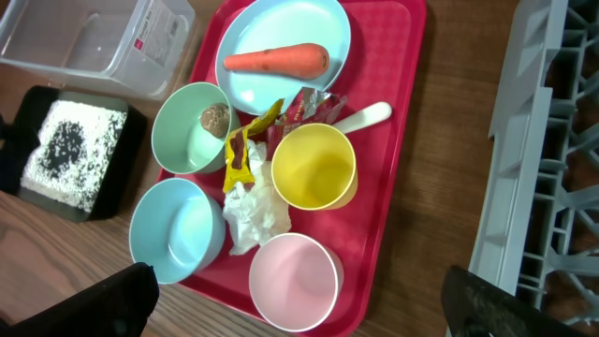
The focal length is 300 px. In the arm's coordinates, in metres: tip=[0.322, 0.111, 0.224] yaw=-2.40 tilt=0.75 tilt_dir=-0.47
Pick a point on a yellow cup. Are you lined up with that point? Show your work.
Yellow cup: at (314, 174)
Spot straight below the gripper: (366, 260)
Gap right in the picture ≈ -0.051 m
Gap up in the picture ≈ 0.090 m
Picture right, in the arm's axes = (cos(yaw), sin(yaw)) = (cos(-2.40), sin(-2.40)) = (-0.737, -0.675)
Picture up, in the arm's axes = (-sin(yaw), cos(yaw)) = (0.675, -0.737)
Move = gap right · picture right + gap up · picture up = -0.051 · (-0.737, -0.675) + 0.090 · (0.675, -0.737) = (0.098, -0.032) m
Target = tip + move = (0.322, 0.111) + (0.098, -0.032) = (0.420, 0.079) m
Distance to move = √(0.098² + (-0.032)²) = 0.103 m
Lined up (within 0.02 m)? 0.103 ≥ 0.02, so no
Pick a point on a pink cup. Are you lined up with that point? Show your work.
Pink cup: at (296, 270)
Spot straight below the gripper: (366, 260)
Gap right in the picture ≈ -0.072 m
Gap up in the picture ≈ -0.011 m
Picture right, in the arm's axes = (cos(yaw), sin(yaw)) = (cos(-2.40), sin(-2.40)) = (-0.737, -0.675)
Picture up, in the arm's axes = (-sin(yaw), cos(yaw)) = (0.675, -0.737)
Move = gap right · picture right + gap up · picture up = -0.072 · (-0.737, -0.675) + (-0.011) · (0.675, -0.737) = (0.046, 0.057) m
Target = tip + move = (0.322, 0.111) + (0.046, 0.057) = (0.368, 0.168) m
Distance to move = √(0.046² + 0.057²) = 0.073 m
Lined up (within 0.02 m)? 0.073 ≥ 0.02, so no
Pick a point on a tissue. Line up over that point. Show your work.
Tissue: at (256, 209)
Spot straight below the gripper: (366, 260)
Gap right in the picture ≈ -0.103 m
Gap up in the picture ≈ 0.049 m
Picture right, in the arm's axes = (cos(yaw), sin(yaw)) = (cos(-2.40), sin(-2.40)) = (-0.737, -0.675)
Picture up, in the arm's axes = (-sin(yaw), cos(yaw)) = (0.675, -0.737)
Move = gap right · picture right + gap up · picture up = -0.103 · (-0.737, -0.675) + 0.049 · (0.675, -0.737) = (0.109, 0.033) m
Target = tip + move = (0.322, 0.111) + (0.109, 0.033) = (0.431, 0.144) m
Distance to move = √(0.109² + 0.033²) = 0.114 m
Lined up to begin with (within 0.02 m)? 0.114 ≥ 0.02, so no
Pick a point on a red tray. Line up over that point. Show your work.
Red tray: at (375, 80)
Spot straight below the gripper: (366, 260)
Gap right in the picture ≈ 0.020 m
Gap up in the picture ≈ 0.200 m
Picture right, in the arm's axes = (cos(yaw), sin(yaw)) = (cos(-2.40), sin(-2.40)) = (-0.737, -0.675)
Picture up, in the arm's axes = (-sin(yaw), cos(yaw)) = (0.675, -0.737)
Move = gap right · picture right + gap up · picture up = 0.020 · (-0.737, -0.675) + 0.200 · (0.675, -0.737) = (0.120, -0.161) m
Target = tip + move = (0.322, 0.111) + (0.120, -0.161) = (0.442, -0.050) m
Distance to move = √(0.120² + (-0.161)²) = 0.201 m
Lined up to begin with (within 0.02 m)? 0.201 ≥ 0.02, so no
